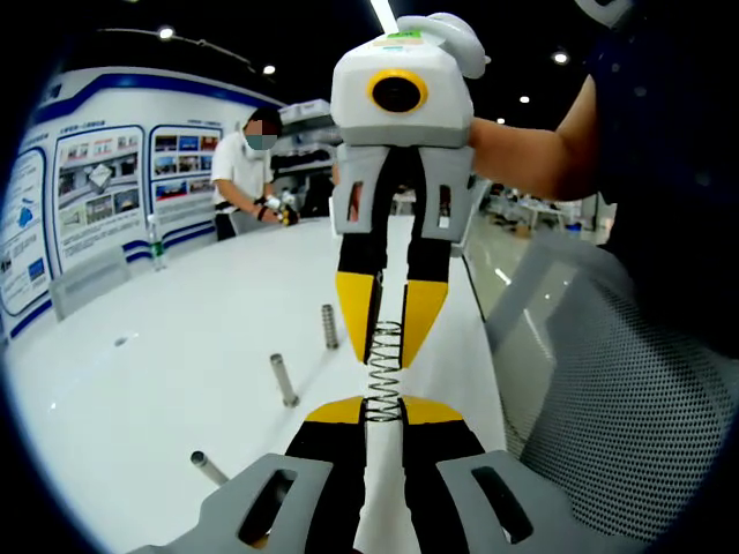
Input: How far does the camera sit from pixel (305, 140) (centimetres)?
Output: Maybe 268.2 centimetres.
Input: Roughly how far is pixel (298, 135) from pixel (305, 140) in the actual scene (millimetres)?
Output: Best guess: 139 millimetres.
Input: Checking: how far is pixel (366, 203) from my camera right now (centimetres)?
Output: Estimated at 13.0 centimetres.
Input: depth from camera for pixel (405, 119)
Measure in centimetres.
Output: Estimated at 10.4 centimetres.
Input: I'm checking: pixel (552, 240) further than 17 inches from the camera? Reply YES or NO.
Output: NO
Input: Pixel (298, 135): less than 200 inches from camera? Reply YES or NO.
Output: YES
